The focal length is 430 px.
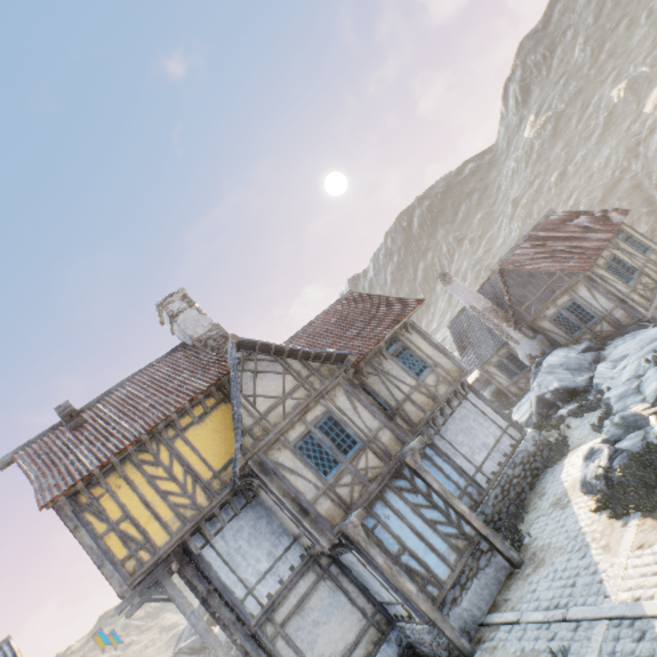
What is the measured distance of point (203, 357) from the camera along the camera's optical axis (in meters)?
15.8

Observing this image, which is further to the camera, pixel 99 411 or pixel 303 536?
pixel 99 411

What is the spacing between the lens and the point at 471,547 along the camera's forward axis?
11.9 m

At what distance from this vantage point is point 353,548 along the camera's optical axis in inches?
441

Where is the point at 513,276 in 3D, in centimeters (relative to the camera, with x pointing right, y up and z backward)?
(897, 252, -2153)

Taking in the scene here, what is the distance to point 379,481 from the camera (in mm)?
12036

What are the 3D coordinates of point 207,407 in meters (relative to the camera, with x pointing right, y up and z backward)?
(-4.06, -2.61, -13.84)

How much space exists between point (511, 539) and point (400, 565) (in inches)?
147

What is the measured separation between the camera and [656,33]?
66.2 metres

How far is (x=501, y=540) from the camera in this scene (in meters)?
11.7

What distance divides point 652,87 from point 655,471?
6997 centimetres

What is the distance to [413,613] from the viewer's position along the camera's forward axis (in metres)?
10.9

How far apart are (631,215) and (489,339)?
3486 cm

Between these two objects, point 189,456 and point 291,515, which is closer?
point 291,515

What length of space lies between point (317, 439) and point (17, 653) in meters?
14.9

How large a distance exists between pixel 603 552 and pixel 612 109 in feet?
252

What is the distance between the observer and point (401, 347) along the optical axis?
16219 mm

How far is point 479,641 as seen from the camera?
10346 mm

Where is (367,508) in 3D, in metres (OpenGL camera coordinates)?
(1.02, -4.97, -11.77)

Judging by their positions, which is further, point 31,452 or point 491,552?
point 31,452

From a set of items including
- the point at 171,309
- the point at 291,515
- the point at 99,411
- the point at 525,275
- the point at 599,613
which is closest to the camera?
the point at 599,613

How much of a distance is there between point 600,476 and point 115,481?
1287 centimetres

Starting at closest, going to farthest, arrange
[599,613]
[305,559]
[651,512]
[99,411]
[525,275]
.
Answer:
1. [599,613]
2. [651,512]
3. [305,559]
4. [99,411]
5. [525,275]
